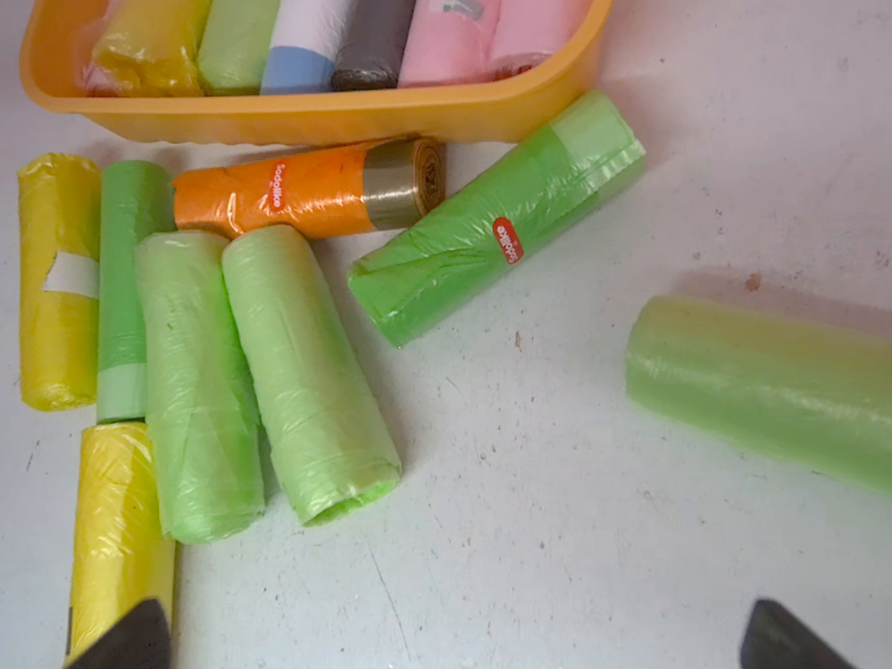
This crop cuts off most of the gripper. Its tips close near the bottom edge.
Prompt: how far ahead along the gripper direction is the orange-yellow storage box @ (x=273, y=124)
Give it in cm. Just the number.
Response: 25.9

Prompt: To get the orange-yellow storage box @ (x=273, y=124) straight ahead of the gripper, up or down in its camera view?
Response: up

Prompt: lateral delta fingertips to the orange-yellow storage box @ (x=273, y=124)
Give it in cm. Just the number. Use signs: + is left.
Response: 9.8

